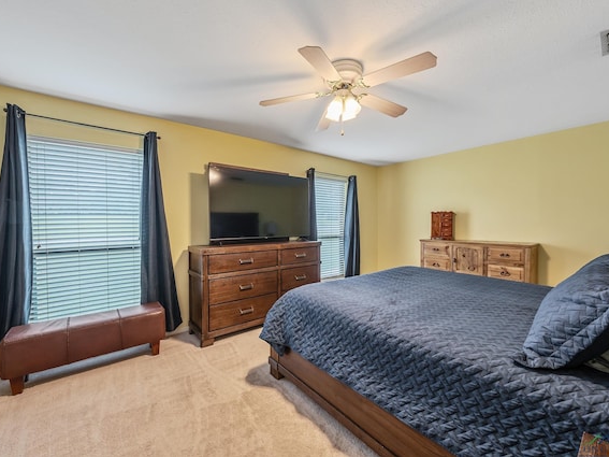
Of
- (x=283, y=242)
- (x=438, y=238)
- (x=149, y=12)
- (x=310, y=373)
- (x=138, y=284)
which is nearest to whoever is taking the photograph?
(x=149, y=12)

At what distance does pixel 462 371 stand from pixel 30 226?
10.5ft

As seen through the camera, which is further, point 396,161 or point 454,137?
point 396,161

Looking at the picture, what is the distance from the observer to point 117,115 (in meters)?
2.59

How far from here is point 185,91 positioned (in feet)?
7.42

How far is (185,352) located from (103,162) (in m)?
2.04

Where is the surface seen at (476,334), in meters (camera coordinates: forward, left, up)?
(1.33, -0.84, -0.52)

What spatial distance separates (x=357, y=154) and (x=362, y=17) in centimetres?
297

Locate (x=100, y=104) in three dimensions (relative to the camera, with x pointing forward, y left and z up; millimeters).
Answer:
(2469, 1983, 1197)

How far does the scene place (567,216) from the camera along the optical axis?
3.33 m

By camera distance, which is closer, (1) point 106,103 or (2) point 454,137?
(1) point 106,103

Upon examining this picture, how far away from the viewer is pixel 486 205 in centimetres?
400

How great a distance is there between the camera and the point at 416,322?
1.51 meters

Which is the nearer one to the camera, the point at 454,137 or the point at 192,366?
the point at 192,366

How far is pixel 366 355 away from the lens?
58.0 inches

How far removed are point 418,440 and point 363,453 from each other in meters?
0.40

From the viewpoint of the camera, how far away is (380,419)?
4.59 ft

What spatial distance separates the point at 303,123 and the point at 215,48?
4.60ft

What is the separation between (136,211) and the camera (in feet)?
8.93

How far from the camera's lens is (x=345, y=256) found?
15.4ft

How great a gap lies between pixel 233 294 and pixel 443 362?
2154mm

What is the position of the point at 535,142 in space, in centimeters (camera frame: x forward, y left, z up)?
(353, -296, 110)

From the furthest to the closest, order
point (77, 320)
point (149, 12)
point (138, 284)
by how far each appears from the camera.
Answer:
point (138, 284) > point (77, 320) > point (149, 12)
